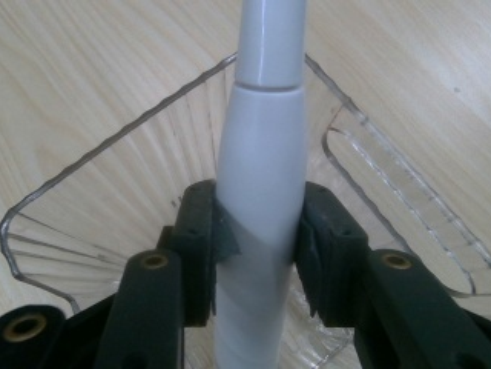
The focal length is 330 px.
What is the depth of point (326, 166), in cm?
20.2
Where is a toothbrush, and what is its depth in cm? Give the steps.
Pixel: (261, 165)
Opposite edges: (217, 183), (304, 184)
Apparent size = sqrt((304 - 217)^2 + (184 - 183)^2) = 87 px
Real size ≈ 2.2 cm
Distance from the camera = focal length * real size / apparent size = 330 * 2.2 / 87 = 8.3 cm
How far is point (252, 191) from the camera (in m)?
0.082
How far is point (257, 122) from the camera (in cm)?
7.6
